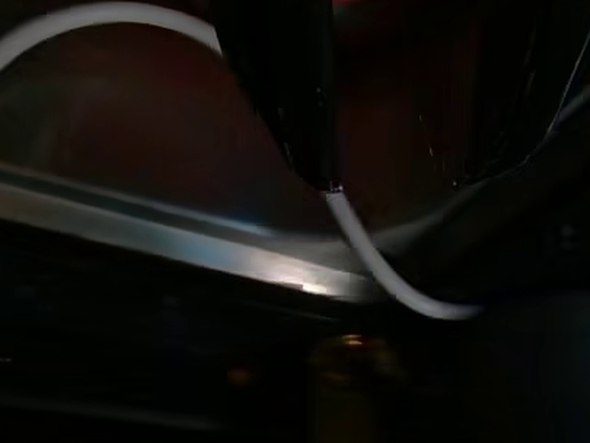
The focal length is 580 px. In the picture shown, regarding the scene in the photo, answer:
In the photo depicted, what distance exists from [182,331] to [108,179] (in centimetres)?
11.6

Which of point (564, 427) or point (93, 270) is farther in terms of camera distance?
point (93, 270)

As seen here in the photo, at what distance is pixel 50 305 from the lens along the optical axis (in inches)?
14.51

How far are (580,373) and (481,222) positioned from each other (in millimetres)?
97

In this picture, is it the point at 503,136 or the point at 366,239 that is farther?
the point at 366,239

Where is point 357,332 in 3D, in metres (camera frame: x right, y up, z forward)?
(0.044, -0.078, 0.399)

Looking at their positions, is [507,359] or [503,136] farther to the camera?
[507,359]

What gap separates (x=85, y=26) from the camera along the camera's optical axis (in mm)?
362

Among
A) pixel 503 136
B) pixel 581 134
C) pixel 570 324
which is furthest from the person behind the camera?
pixel 570 324

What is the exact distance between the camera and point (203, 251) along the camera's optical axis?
1.148ft

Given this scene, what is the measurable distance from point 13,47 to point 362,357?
11.01 inches

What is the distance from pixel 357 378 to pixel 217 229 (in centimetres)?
14.4

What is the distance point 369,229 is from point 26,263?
7.81 inches

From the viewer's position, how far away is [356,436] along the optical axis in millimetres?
379

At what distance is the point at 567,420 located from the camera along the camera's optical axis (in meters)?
0.28

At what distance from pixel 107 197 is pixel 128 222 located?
0.059 ft

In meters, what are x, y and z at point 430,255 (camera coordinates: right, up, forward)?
(0.080, -0.020, 0.336)

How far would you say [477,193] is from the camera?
0.30 m

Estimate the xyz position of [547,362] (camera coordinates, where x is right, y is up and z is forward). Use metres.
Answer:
(0.137, -0.076, 0.298)

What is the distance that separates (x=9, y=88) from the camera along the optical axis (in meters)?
0.33

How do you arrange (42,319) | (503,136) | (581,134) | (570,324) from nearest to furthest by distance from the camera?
1. (503,136)
2. (581,134)
3. (570,324)
4. (42,319)

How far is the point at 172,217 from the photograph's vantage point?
0.34 metres

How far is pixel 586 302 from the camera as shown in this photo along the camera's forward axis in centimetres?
30.7
